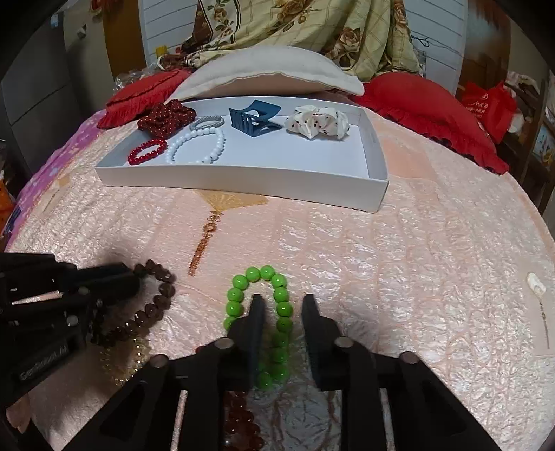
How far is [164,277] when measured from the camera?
0.133 metres

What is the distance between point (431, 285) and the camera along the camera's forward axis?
0.125 meters

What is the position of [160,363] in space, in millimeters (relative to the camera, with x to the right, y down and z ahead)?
(-44, 49, 59)

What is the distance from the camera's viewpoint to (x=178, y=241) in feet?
0.513

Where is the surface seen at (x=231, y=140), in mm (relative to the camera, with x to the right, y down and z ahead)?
(-59, -112, 263)

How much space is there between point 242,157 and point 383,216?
158mm

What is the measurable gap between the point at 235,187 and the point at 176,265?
0.084m

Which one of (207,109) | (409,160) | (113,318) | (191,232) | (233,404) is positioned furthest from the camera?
(207,109)

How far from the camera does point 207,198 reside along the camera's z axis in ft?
0.616

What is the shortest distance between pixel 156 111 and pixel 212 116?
0.317 feet

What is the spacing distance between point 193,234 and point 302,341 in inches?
4.42

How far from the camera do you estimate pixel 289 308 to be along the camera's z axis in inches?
4.63

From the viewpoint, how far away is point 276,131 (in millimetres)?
274

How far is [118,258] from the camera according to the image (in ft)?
0.477

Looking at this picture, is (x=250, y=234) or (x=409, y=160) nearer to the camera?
(x=250, y=234)

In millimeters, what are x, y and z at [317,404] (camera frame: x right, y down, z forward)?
(21, 92, 83)

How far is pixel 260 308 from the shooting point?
0.105m

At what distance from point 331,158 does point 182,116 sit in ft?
0.834

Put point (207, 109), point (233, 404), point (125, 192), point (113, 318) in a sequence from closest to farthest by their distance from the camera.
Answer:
point (233, 404), point (113, 318), point (125, 192), point (207, 109)

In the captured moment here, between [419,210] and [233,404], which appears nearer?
[233,404]

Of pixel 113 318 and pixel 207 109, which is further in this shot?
pixel 207 109

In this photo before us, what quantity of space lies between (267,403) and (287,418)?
0.014 metres

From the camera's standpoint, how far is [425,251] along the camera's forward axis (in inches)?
5.75
